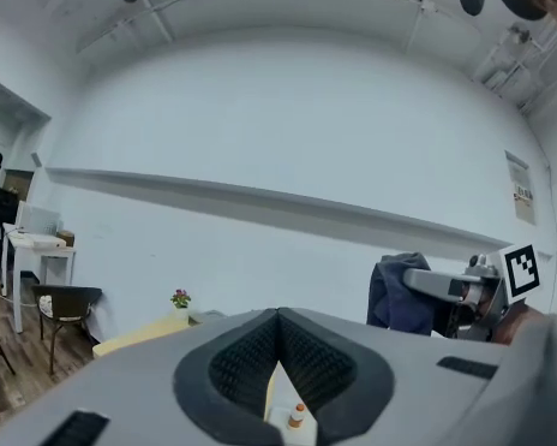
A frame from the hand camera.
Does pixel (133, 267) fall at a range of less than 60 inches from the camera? yes
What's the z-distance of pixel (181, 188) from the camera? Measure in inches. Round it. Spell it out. forty-three inches
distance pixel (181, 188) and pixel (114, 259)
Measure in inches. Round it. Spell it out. thirty-one inches
